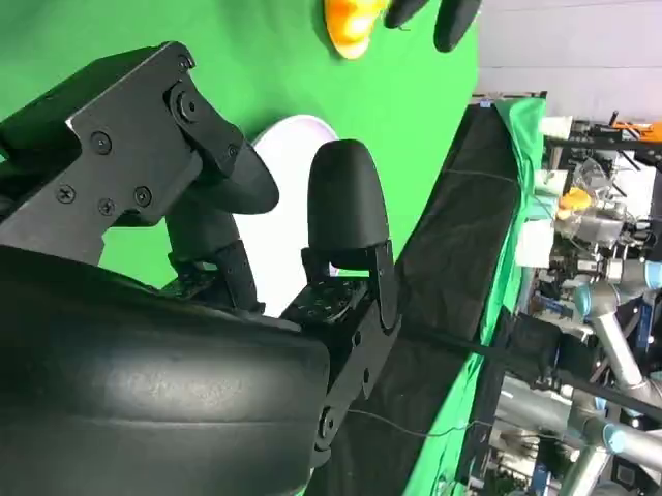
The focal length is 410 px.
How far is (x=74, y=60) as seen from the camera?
208 millimetres

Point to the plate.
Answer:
(296, 137)

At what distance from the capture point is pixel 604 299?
1.00 meters

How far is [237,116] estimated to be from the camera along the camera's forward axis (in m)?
0.31

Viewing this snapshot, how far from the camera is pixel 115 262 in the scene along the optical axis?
256 mm
